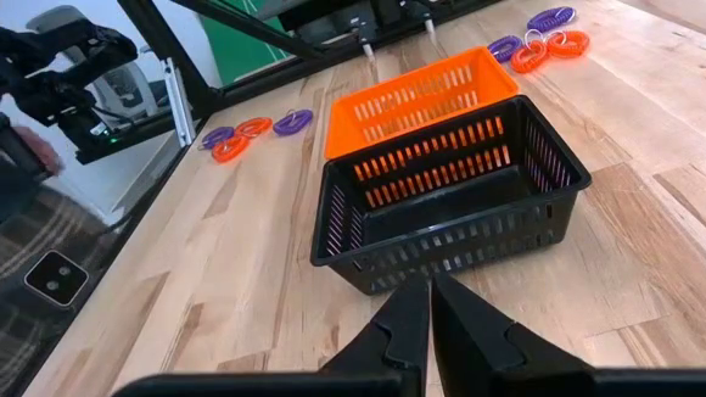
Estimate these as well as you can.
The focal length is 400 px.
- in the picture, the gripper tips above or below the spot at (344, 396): Above
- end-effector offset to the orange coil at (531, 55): Right by 14 cm, up by 7 cm and forward by 39 cm
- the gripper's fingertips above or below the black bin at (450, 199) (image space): Below
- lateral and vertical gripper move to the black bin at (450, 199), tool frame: Right by 3 cm and down by 4 cm
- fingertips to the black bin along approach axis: 19 cm
